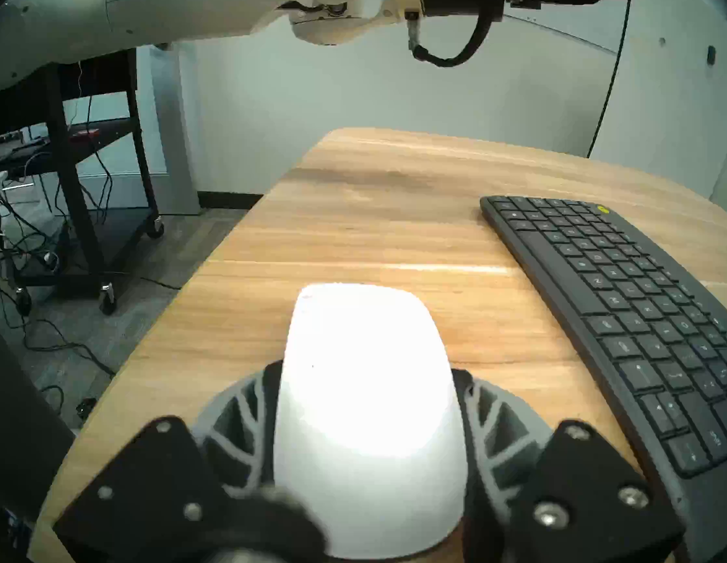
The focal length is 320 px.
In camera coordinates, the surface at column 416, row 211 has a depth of 26.9 cm.
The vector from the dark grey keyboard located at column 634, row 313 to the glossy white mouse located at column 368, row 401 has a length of 15.3 cm.
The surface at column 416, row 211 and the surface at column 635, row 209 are 33.0 cm apart.
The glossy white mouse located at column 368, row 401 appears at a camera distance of 9.0 cm.
